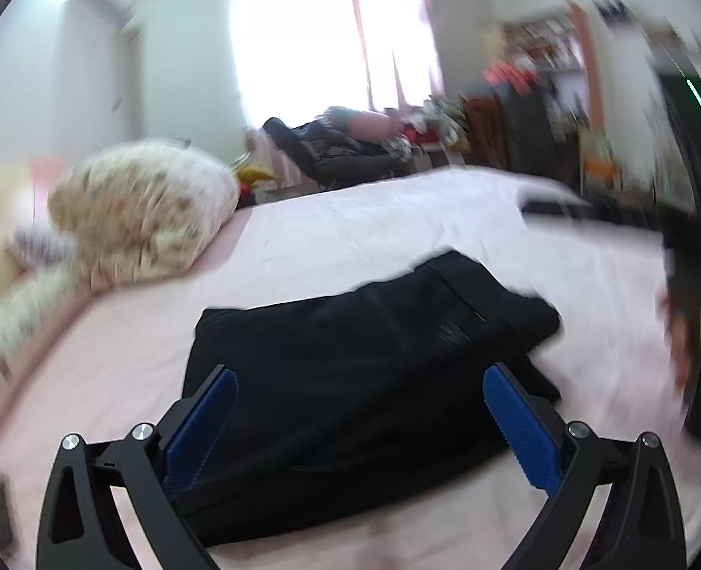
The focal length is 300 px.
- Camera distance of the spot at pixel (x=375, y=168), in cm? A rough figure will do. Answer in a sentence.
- I'd estimate 163 cm.
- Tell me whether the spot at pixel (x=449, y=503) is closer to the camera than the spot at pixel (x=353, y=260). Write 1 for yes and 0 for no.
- 1
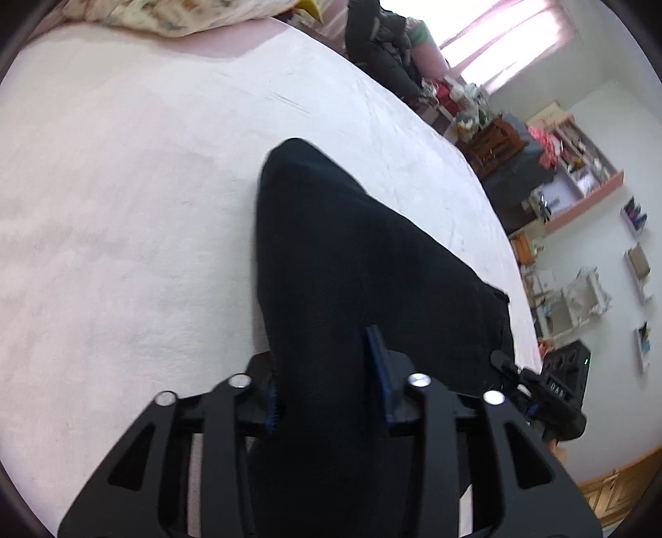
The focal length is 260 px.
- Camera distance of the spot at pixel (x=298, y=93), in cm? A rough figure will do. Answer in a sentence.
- I'd estimate 31 cm.
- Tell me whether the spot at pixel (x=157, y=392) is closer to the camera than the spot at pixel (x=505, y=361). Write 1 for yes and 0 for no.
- 1
